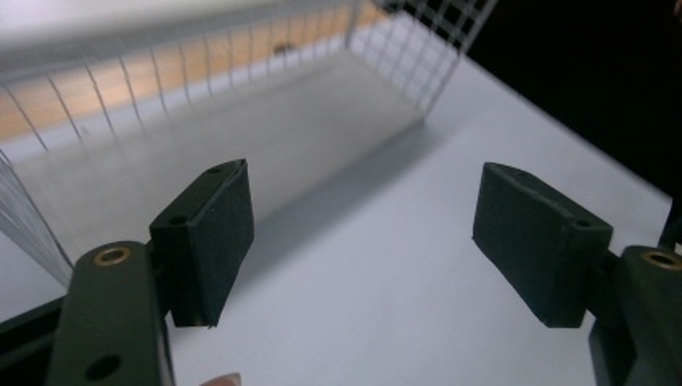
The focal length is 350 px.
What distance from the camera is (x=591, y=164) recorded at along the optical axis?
19.39 inches

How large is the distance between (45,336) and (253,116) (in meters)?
0.317

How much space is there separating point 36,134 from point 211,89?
15.3 cm

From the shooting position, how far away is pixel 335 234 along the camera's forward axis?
0.321 meters

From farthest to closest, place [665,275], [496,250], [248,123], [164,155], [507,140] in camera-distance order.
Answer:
1. [507,140]
2. [248,123]
3. [164,155]
4. [496,250]
5. [665,275]

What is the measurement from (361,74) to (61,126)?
0.320 metres

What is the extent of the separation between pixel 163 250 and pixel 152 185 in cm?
24.7

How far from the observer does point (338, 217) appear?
331 millimetres

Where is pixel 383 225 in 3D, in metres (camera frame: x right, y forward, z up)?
(0.041, 0.340, -0.032)

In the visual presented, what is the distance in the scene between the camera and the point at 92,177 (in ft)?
0.908

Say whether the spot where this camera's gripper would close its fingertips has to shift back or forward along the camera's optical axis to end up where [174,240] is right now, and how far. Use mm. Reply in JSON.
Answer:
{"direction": "back", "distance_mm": 38}

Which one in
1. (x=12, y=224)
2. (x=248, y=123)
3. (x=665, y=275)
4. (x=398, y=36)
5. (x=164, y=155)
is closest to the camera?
(x=665, y=275)

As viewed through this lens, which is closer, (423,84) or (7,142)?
(7,142)

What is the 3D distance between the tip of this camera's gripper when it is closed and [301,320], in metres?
0.194

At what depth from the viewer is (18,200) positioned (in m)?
0.254

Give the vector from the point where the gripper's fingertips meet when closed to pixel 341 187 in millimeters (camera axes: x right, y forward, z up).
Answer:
(-4, 246, 1)

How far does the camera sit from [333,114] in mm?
390

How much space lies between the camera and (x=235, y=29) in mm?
348

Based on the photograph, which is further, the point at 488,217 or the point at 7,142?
the point at 7,142

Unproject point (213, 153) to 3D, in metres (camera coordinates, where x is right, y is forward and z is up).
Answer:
(-0.117, 0.320, 0.036)

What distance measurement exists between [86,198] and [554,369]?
409 mm

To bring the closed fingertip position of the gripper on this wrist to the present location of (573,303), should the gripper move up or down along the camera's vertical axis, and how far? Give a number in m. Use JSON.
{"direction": "down", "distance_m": 0.029}

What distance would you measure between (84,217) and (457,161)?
1.229 feet

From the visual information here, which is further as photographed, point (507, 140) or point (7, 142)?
point (507, 140)

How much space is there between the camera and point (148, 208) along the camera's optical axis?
274mm

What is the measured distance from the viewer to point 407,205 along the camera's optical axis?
363 mm

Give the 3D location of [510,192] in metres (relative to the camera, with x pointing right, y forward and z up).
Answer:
(0.045, 0.092, 0.000)
